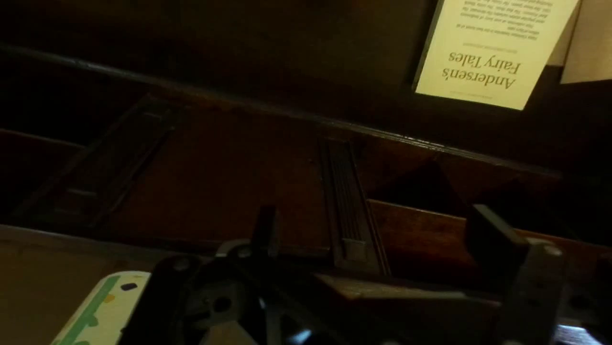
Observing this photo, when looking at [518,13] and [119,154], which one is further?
[518,13]

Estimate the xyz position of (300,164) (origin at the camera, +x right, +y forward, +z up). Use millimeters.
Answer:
(-8, 366, 11)

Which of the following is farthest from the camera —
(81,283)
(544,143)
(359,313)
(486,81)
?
(544,143)

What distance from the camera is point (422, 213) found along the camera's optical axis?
34.4cm

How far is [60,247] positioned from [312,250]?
0.506 ft

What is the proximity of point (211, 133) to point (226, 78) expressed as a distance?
0.253ft

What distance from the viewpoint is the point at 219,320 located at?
4.51 inches

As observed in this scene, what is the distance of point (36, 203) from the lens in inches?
8.97

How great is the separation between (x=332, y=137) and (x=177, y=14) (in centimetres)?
21.9

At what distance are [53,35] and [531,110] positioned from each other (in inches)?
21.92

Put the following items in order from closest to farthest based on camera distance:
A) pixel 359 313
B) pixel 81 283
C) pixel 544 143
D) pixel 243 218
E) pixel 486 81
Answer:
pixel 359 313 → pixel 81 283 → pixel 243 218 → pixel 486 81 → pixel 544 143

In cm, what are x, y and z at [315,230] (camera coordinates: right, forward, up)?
(0.6, 27.9, -4.4)

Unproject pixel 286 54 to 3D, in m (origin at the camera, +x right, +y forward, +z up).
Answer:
(-0.024, 0.395, 0.136)

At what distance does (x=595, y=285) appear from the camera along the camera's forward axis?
0.366 ft

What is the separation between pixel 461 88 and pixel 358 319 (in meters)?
0.387

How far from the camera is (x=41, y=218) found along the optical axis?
0.218 m

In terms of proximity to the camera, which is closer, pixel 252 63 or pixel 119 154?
pixel 119 154

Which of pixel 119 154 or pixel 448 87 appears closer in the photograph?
pixel 119 154

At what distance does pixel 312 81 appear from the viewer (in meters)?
0.411

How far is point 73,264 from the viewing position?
0.654ft

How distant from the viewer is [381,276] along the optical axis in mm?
243

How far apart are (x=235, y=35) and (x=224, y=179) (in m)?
0.172

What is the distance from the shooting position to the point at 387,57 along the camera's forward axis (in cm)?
39.8
